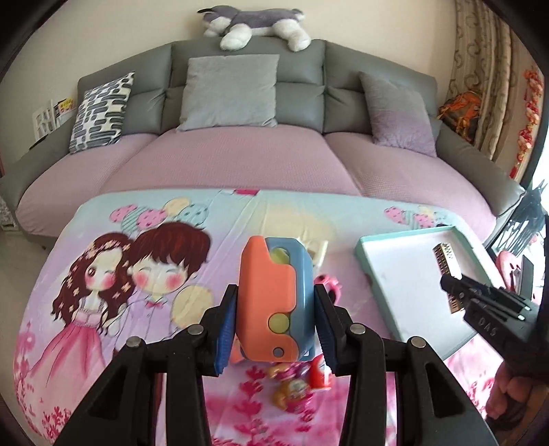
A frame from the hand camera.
1. Report the depth value at the blocky orange-and-blue plastic toy seen at 270,302. I need it in inches. Return JSON.
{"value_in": 3.8}
2. Please tell me the depth of point 310,390 as seen from the camera. I need it in inches. Return JSON.
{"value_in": 6.9}
3. From the blocky orange-and-blue plastic toy seen at 270,302, how far is point 350,125? I need it in inches. Return JSON.
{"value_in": 39.1}
4. Which is nearer to the camera, would you say: point 264,390 or point 231,125? Return JSON.
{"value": "point 264,390"}
5. Depth to point 381,77, please. I need it in inches. Return JSON.
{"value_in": 28.0}
